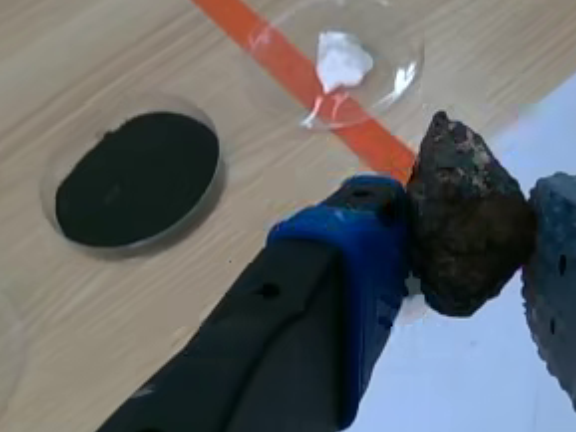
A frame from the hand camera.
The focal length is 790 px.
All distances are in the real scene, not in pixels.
1. How much is the distance from the point at (355, 98) to the point at (240, 413)? Tell me briefly.
They're about 30.5cm apart.
2. How much is the distance from the point at (439, 146) to the point at (409, 98)? Tell me briefly.
They're about 24.6cm apart.
3. How much is the distance from the point at (405, 38) to the point at (120, 10)? Tell me briefly.
They're about 16.2cm apart.
4. Is the point at (240, 413) or is the point at (355, 98) the farther one from the camera? Tell me briefly.
My answer is the point at (355, 98).
5. Looking at this photo, what's the depth of the point at (439, 146)? Tell me briefly.
It's 13.0cm away.
6. Where along the depth axis is the point at (120, 10), counting from the camera? Tell me briefly.
Looks like 44.6cm.
